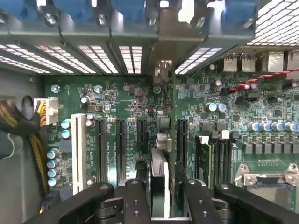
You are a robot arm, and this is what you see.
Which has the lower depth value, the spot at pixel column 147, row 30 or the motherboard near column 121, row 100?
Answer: The spot at pixel column 147, row 30.
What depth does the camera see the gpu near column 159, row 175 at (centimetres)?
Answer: 11.5 cm.
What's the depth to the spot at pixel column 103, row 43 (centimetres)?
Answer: 8.6 cm.
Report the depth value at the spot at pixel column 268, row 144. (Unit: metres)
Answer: 0.189 m.
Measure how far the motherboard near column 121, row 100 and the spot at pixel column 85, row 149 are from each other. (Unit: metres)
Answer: 0.060 m.
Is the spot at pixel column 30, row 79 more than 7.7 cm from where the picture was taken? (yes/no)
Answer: Yes.
